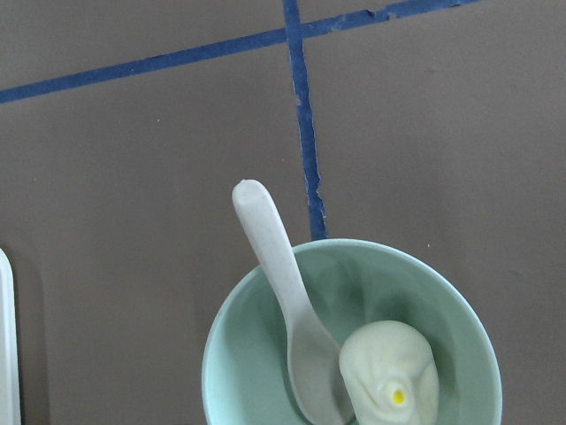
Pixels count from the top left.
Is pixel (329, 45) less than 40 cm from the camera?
yep
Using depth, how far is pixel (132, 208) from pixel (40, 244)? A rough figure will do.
8 cm
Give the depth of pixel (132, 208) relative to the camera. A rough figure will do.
28 cm
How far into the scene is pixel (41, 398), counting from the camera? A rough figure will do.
28 cm
